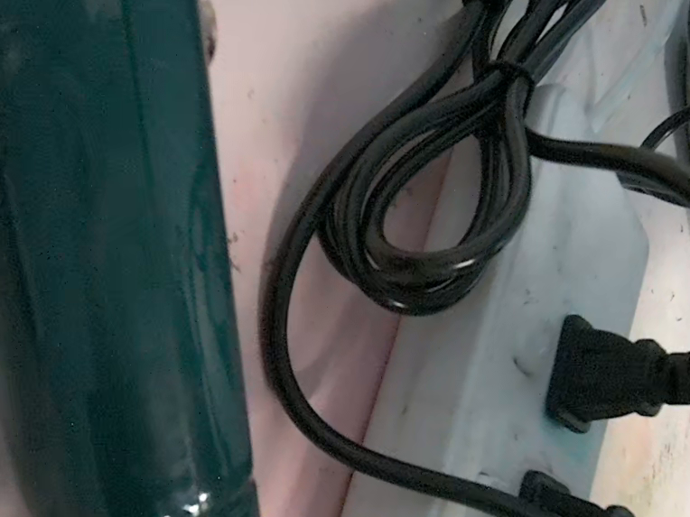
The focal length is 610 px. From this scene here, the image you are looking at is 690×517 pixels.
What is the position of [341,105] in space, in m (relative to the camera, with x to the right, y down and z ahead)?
(-0.001, -0.030, 0.143)

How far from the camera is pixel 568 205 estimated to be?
16.3 centimetres

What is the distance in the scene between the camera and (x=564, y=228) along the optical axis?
161 mm

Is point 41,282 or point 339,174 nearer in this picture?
point 41,282

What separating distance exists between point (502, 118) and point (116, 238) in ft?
0.320

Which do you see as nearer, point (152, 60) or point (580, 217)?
point (152, 60)

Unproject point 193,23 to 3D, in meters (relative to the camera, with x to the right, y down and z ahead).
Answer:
(-0.019, -0.026, 0.082)

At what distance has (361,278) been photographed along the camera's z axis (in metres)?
0.128

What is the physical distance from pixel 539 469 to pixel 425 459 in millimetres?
39

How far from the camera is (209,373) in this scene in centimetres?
8.2

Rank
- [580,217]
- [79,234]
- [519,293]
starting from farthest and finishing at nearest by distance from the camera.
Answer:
[580,217], [519,293], [79,234]

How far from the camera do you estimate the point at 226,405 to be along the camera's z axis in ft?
0.277

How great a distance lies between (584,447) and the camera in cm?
16.8

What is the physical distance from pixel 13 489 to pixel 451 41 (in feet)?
0.437

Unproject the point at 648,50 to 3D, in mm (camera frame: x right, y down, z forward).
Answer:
(120, -74, 258)

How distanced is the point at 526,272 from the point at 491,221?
22mm

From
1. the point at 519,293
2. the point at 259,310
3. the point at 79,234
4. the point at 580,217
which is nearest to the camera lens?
the point at 79,234

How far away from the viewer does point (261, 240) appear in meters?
0.127

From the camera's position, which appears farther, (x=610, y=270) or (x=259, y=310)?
(x=610, y=270)

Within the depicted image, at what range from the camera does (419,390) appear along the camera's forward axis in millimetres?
141

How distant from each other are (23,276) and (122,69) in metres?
0.025

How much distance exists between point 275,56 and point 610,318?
4.65 inches

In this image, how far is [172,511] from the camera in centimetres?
7.9
